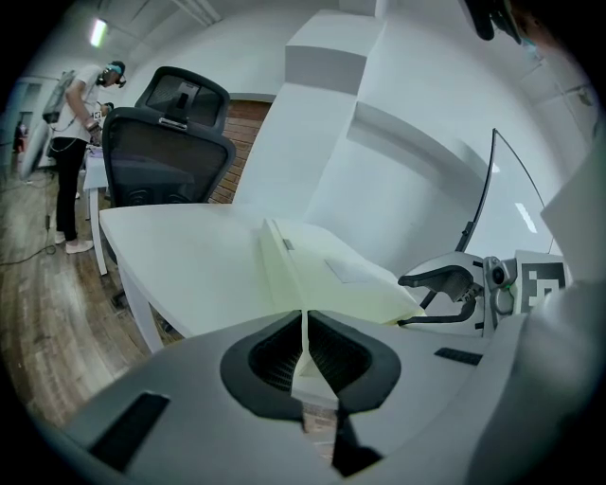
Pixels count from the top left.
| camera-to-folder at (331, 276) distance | 17.3 cm. |
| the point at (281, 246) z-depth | 21.8 cm. |
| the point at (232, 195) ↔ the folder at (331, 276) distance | 97.9 cm. |
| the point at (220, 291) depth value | 15.9 cm. |
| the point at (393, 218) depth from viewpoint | 73.7 cm. |
